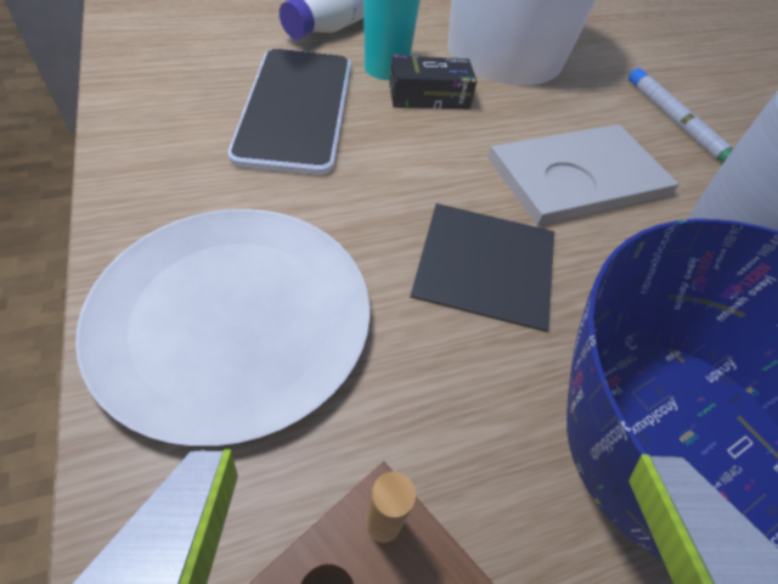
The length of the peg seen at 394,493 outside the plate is 4cm.
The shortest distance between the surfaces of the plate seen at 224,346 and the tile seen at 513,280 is 3cm.
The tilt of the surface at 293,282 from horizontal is 0°.
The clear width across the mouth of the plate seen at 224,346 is 14cm.
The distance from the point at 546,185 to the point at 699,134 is 16cm.
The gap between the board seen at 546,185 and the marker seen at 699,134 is 6cm.
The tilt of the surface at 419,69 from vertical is 90°.
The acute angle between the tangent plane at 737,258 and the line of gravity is 12°.
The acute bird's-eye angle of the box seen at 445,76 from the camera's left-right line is 5°.
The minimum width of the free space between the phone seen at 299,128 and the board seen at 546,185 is 11cm.
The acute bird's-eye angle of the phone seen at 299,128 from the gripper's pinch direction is 88°.
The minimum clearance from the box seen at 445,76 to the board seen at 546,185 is 6cm.
